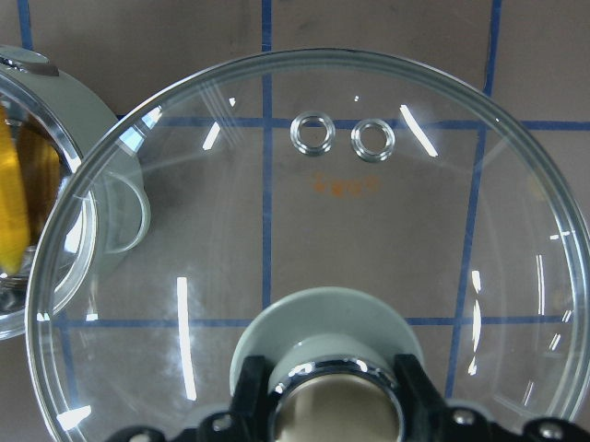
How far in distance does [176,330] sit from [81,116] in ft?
0.829

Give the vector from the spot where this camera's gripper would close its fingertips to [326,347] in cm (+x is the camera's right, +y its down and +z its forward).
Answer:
(-0.2, -1.8, -2.3)

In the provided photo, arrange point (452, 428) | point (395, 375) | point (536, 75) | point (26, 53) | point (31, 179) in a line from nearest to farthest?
point (452, 428)
point (395, 375)
point (26, 53)
point (31, 179)
point (536, 75)

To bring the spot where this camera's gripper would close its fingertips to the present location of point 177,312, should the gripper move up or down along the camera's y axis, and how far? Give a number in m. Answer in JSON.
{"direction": "down", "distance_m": 0.048}

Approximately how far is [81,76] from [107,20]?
63 millimetres

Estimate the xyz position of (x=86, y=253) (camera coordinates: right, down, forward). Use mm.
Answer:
(-195, 32, 386)

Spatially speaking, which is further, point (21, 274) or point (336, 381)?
point (21, 274)

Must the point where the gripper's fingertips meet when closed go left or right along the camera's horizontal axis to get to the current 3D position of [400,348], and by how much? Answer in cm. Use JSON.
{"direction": "right", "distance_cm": 2.5}

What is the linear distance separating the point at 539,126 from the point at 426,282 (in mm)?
216

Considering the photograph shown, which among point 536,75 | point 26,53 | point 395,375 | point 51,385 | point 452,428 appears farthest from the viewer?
point 536,75

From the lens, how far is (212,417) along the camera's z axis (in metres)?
0.111

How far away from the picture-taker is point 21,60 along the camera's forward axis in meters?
0.345

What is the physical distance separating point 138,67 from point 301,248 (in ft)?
0.851

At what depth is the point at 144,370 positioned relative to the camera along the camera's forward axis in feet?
1.565

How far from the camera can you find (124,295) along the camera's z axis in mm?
469

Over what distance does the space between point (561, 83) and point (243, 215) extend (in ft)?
1.285

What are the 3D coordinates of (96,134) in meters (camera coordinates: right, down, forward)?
(-0.176, -0.072, 0.368)

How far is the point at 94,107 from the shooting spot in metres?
0.393

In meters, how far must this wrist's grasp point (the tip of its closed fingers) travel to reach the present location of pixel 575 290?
0.115

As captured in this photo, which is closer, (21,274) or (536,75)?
(21,274)

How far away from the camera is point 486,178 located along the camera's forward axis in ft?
1.550

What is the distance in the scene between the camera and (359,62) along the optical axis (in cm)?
17.5

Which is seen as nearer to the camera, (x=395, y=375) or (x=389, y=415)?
(x=389, y=415)

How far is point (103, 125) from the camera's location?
39.0cm

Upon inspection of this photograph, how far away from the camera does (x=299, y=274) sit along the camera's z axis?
1.634 ft

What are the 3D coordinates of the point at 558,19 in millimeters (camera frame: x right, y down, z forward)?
(271, -209, 446)

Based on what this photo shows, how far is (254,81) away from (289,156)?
8.9 cm
